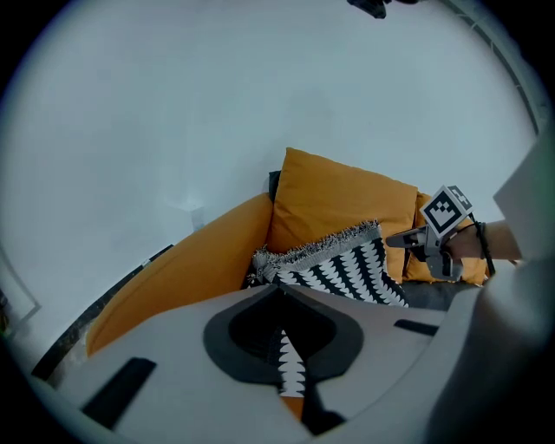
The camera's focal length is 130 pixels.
1. Tell me: the spot at pixel (343,247) or the spot at pixel (216,263), which is nearer the camera?
The spot at pixel (216,263)
2. Tell me: the spot at pixel (259,206) or the spot at pixel (161,166), which is nearer the camera?
The spot at pixel (259,206)
3. Tell me: the spot at pixel (381,227) or the spot at pixel (367,137), which is nearer the camera?
The spot at pixel (381,227)
4. how far between the spot at pixel (367,137) and the spot at pixel (216,263)
A rough figure will do. Say it as you would aloud.
Sixty-seven centimetres
5. The spot at pixel (161,166) to the spot at pixel (340,133), how far? A rough figure will do. Say it as you would aloud.
One hundred one centimetres
6. What's the distance to the spot at pixel (340,133) from the camera position? A rough figure will do. Say it as you would aloud.
Forty-five centimetres
